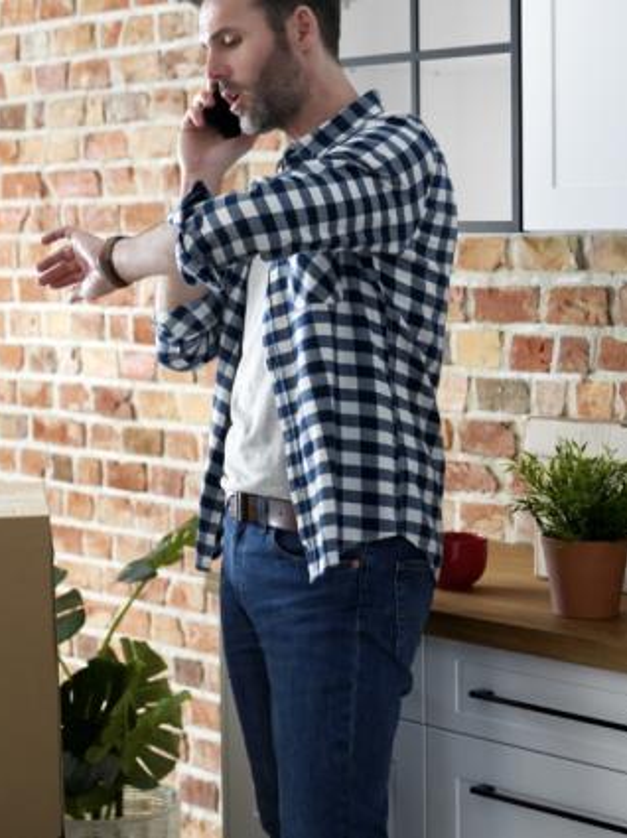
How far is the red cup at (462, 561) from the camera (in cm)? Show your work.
Edge pixels: (462, 531), (462, 591)
True span ≈ 8.8 cm
Apparent span = 591 - 531 = 60 px
Focal length ≈ 1850 px
Depth = focal length · true span / apparent span = 1850 · 8.8 / 60 = 271.3 cm
